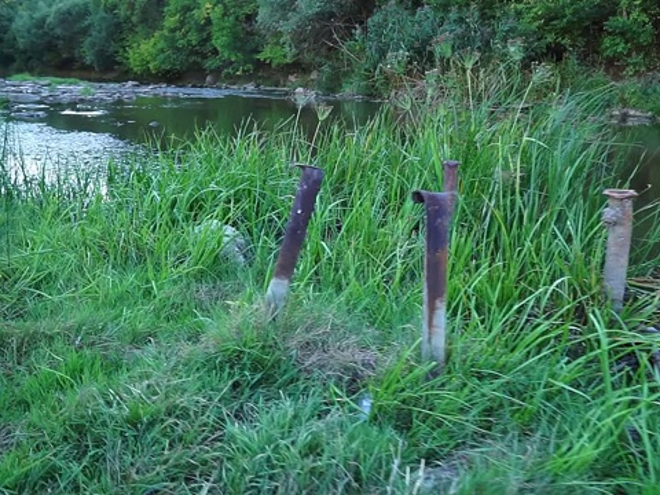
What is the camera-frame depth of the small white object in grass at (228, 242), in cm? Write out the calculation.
Edge pixels: (197, 225), (244, 264)
Real span across the view ≈ 34.1 cm
Apparent span = √((244 - 197)² + (264 - 225)²) = 61 px
Focal length ≈ 710 px
Distance from the camera = focal length × real span / apparent span = 710 × 34.1 / 61 = 396.9 cm
